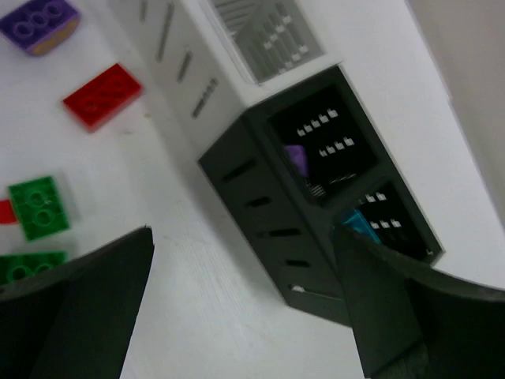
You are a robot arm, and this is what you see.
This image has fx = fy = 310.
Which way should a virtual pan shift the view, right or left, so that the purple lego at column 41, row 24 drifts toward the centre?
left
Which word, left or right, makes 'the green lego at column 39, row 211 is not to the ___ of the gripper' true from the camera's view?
right
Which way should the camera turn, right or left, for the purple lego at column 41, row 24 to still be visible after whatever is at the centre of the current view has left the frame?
left
